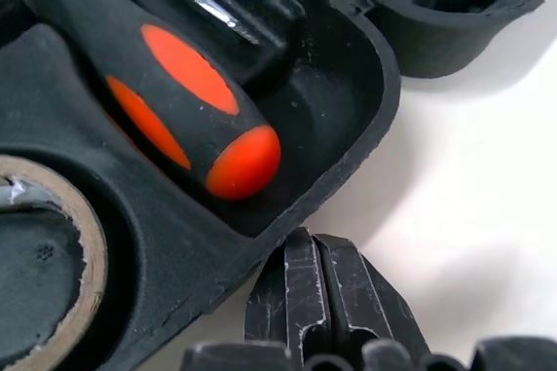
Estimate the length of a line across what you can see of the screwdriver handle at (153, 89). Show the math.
True size ≈ 2.5 cm
Opposite edges: (127, 115), (197, 48)
Apparent size = √((197 - 127)² + (115 - 48)²) = 97 px
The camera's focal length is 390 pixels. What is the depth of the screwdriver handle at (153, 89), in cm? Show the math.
Distance = focal length × true size / apparent size = 390 × 2.5 / 97 = 10.1 cm
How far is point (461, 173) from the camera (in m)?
0.122
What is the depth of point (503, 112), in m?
0.130
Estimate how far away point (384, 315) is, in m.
0.065
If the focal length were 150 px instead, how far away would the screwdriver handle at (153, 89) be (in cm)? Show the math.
Distance = focal length × true size / apparent size = 150 × 2.5 / 97 = 3.9 cm
